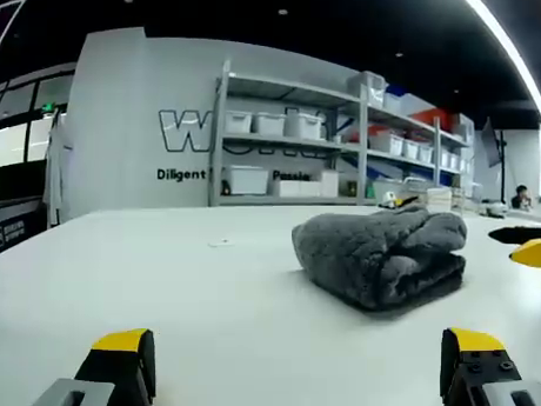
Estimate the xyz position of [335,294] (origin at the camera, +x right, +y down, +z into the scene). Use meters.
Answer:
(0.066, 0.094, 0.238)

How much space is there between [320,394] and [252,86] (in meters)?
2.590

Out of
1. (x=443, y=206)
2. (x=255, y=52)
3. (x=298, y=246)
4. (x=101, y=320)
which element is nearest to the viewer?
(x=101, y=320)

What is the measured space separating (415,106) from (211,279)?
15.525 ft

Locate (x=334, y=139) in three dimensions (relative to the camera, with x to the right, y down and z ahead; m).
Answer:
(0.729, -0.747, 2.775)

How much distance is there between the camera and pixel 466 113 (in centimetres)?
381.6

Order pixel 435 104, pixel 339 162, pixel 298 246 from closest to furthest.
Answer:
pixel 298 246, pixel 339 162, pixel 435 104

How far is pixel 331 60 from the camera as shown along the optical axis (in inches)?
118.48

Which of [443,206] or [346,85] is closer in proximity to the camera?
[443,206]

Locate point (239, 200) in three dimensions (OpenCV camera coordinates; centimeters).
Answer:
(-28.1, -2.3, 224.1)

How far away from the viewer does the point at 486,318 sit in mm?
151

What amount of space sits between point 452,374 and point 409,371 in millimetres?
68

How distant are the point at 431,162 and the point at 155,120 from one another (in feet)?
12.069

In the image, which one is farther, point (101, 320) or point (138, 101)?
point (138, 101)

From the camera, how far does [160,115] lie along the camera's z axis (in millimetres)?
2408

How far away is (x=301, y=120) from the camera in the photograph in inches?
90.11

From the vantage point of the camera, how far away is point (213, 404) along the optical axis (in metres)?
0.098

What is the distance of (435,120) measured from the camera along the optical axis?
3.000m

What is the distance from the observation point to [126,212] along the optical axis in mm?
845

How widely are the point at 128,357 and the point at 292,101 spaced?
3.090 metres

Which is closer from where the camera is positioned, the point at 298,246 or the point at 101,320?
the point at 101,320

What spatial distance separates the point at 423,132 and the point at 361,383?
4.142m

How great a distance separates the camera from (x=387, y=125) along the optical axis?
3333 millimetres
